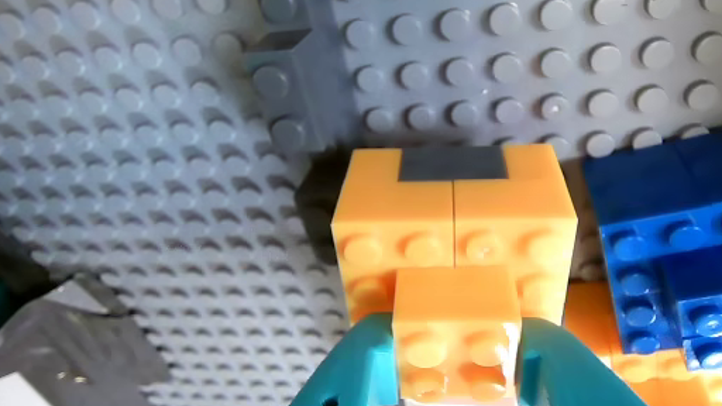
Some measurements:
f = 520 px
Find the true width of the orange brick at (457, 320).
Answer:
1.7 cm
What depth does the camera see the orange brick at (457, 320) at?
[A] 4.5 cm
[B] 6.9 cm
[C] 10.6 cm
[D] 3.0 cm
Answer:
B
